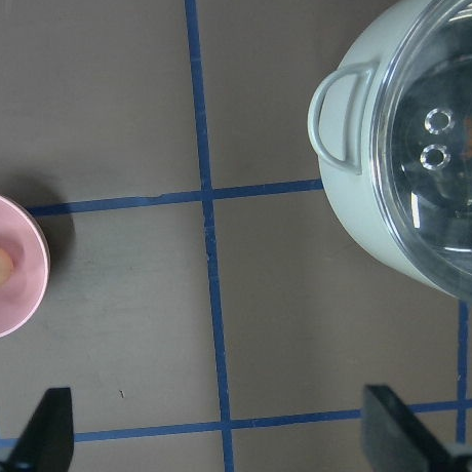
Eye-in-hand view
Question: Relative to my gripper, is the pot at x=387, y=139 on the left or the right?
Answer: Right

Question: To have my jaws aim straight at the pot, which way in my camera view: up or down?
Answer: Up

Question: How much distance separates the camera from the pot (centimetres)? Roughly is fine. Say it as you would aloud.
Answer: Thirty-one centimetres

